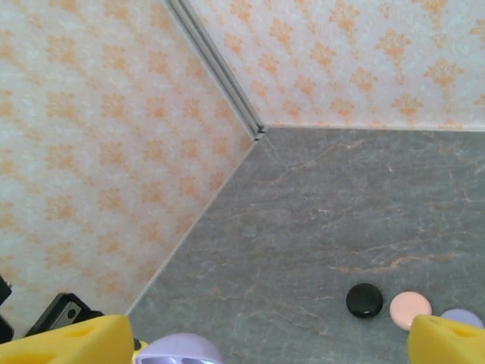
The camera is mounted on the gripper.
Input: To back off from the black disc, should the gripper head left or right in the camera's view?
Output: Left
Input: If this photo were flipped left to right, which half would the black disc appear in, left or right?
Output: Left
